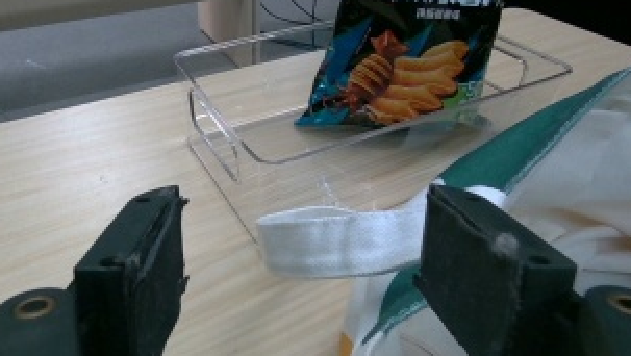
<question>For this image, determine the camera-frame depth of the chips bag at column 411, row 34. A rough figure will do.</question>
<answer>roughly 0.33 m</answer>
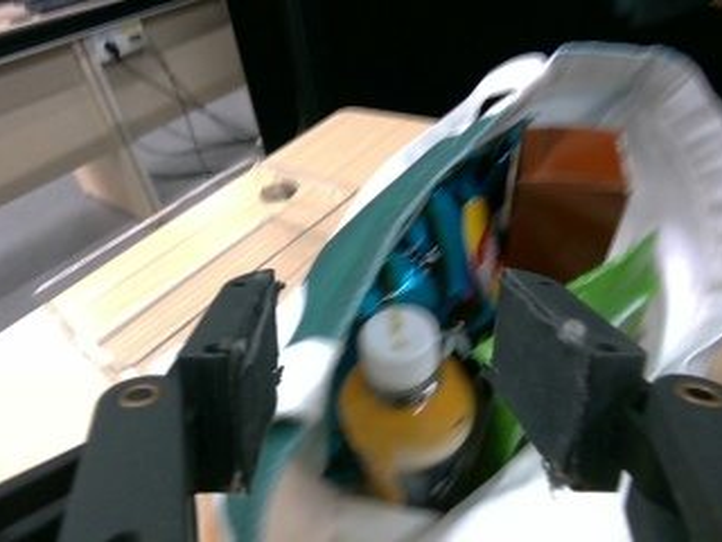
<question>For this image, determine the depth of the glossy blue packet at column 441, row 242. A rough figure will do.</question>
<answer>roughly 0.25 m</answer>
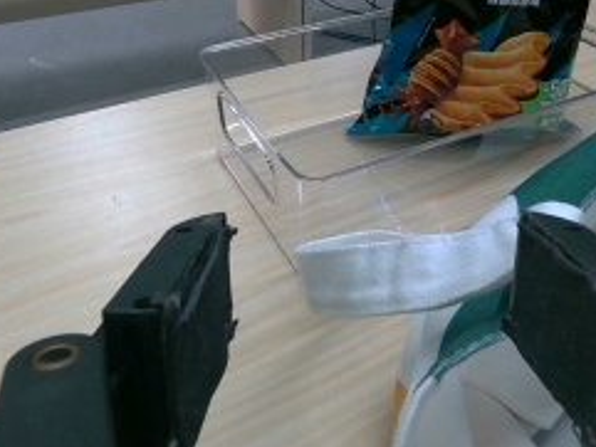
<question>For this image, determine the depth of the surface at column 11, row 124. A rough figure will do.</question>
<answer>roughly 1.64 m</answer>
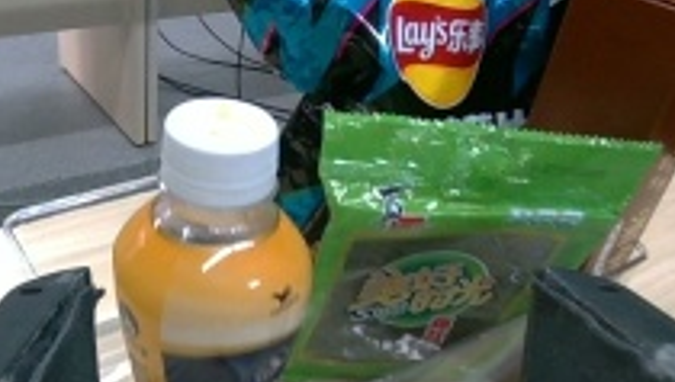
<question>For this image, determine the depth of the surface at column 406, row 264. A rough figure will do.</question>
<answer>roughly 0.27 m</answer>
